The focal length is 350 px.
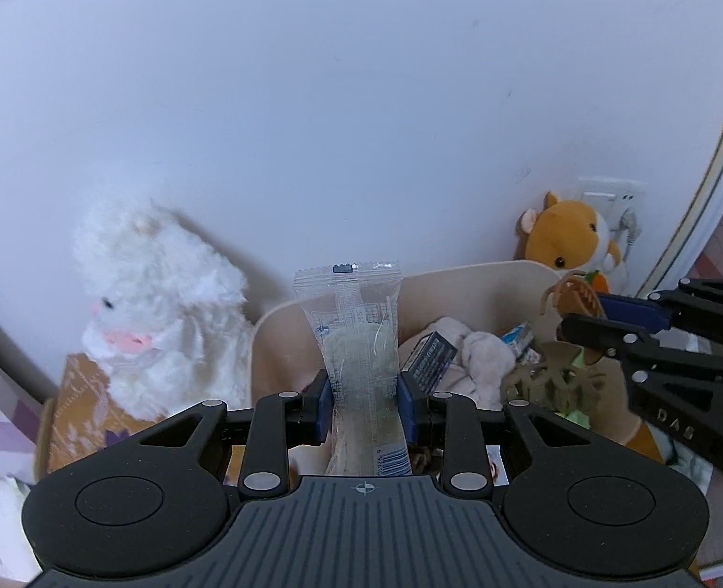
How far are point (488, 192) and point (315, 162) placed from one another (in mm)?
141

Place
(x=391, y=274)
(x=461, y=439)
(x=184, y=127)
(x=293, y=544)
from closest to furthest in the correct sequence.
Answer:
1. (x=293, y=544)
2. (x=461, y=439)
3. (x=391, y=274)
4. (x=184, y=127)

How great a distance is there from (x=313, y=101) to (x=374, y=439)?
0.227 m

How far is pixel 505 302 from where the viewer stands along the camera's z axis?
0.332m

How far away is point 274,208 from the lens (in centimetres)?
29.2

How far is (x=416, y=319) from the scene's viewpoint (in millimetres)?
348

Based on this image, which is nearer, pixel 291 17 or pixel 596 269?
pixel 291 17

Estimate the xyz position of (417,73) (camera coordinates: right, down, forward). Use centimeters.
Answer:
(3.9, -15.5, 20.8)

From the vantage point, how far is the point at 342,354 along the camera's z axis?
126 millimetres

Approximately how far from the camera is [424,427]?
9.7cm

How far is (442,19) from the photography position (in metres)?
0.179

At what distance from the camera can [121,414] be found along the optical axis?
11.62 inches

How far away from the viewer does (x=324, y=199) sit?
0.283m

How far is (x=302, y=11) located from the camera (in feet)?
0.598

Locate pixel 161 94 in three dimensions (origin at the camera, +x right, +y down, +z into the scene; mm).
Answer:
(-170, -169, 224)

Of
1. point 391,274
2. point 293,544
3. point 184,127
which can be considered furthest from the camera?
point 184,127

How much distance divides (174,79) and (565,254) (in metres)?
0.378

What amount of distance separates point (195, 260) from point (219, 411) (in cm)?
17.5

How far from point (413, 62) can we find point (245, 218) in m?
0.195

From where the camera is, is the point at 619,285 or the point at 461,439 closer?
the point at 461,439

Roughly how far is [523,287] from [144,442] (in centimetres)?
33.1

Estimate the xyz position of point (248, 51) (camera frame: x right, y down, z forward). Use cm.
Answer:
(-8.5, -18.0, 20.4)

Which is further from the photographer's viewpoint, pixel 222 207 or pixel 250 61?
pixel 222 207
